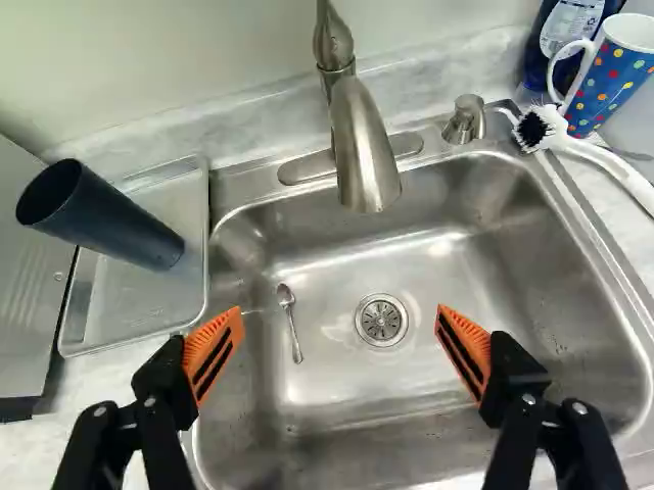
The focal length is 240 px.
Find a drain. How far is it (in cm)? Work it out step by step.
Pixel: (380, 316)
Edge pixels: (355, 320), (407, 320)
Size in pixels = 407 - 355 = 52 px
True size: about 11.1 cm
Distance from the camera = focal length * true size / size in pixels = 240 * 11.1 / 52 = 51.2 cm
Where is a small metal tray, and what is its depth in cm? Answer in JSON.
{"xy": [119, 303], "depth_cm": 37.7}
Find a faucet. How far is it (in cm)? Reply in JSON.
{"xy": [366, 167], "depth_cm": 18.1}
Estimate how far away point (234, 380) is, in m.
0.38
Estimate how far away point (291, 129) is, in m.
0.45
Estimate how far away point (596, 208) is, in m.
0.34
